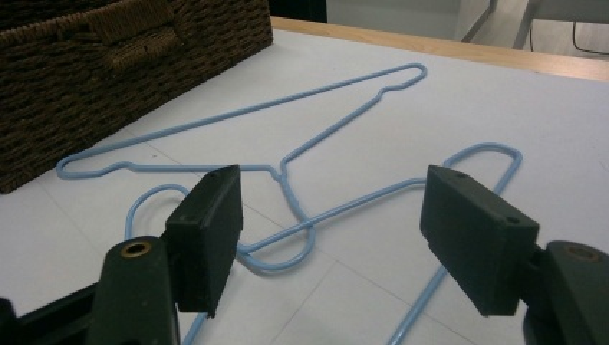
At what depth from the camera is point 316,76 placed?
0.373 m

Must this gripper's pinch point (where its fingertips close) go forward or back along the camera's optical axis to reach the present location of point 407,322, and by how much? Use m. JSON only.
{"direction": "forward", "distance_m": 0.050}

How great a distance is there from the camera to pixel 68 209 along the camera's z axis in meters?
0.258

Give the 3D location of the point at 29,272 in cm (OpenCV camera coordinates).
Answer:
(-19.1, 7.0, 21.6)

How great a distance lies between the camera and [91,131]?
1.036ft

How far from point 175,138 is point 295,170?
138 millimetres

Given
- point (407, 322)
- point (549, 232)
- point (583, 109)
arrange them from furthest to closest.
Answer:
point (583, 109) → point (549, 232) → point (407, 322)

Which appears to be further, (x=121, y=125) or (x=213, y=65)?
(x=213, y=65)

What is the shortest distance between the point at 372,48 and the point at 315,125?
182mm

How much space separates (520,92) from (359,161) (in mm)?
184

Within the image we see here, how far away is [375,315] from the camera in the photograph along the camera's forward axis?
0.168m

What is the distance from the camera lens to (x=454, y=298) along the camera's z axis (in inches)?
6.65

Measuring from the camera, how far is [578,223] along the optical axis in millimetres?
193

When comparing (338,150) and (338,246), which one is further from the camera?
(338,150)

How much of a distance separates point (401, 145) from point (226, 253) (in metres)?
0.216

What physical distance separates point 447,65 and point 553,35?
189.4 centimetres

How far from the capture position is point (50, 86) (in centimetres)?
27.9

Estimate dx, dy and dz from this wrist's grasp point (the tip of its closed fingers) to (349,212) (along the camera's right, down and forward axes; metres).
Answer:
(0.024, 0.022, 0.109)

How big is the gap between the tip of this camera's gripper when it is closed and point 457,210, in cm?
4.3

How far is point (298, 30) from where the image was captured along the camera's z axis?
54.7cm

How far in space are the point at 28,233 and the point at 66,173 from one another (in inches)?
2.53

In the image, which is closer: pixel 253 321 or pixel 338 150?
pixel 253 321

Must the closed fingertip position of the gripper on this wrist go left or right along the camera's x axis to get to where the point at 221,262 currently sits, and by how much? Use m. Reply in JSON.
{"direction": "left", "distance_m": 0.029}

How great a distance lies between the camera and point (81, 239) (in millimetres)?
232

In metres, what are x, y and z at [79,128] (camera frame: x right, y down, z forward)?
(-0.223, -0.043, 0.309)

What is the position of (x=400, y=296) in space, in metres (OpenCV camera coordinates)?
(0.054, 0.070, 0.174)

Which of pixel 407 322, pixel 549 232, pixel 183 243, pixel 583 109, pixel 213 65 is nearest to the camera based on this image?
pixel 183 243
